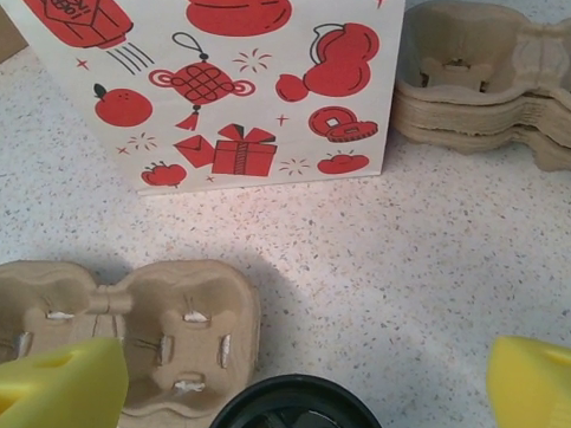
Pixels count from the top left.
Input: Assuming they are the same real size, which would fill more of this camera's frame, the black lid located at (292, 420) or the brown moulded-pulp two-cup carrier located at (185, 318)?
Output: The black lid
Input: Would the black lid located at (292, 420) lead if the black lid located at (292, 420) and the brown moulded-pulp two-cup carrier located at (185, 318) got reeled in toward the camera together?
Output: Yes
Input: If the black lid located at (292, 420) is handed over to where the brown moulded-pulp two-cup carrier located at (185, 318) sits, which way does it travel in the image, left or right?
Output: Left
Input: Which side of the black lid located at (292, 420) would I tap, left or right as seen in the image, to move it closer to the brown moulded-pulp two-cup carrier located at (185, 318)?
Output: Right
